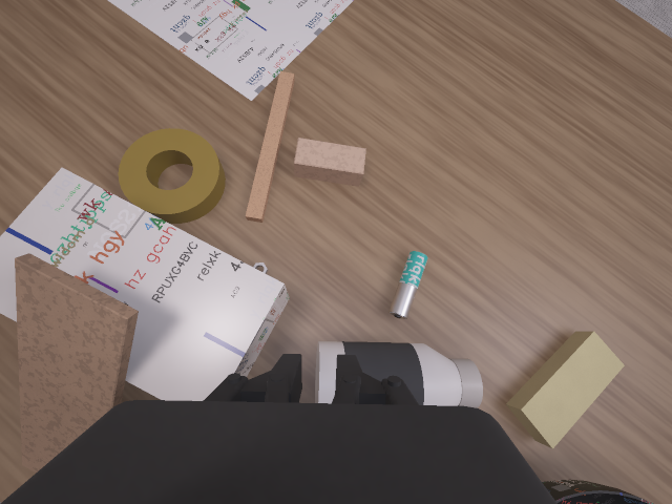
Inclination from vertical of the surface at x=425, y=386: 87 degrees
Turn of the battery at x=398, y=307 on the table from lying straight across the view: 67 degrees
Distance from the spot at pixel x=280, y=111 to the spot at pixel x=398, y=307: 18.4 centimeters
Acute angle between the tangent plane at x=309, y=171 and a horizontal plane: 90 degrees
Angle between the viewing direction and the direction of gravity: 16 degrees
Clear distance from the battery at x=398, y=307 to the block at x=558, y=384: 9.4 centimeters
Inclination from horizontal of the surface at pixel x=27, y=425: 41 degrees
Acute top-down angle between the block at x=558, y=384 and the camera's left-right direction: 38 degrees
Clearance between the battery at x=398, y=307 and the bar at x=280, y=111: 11.4 centimeters
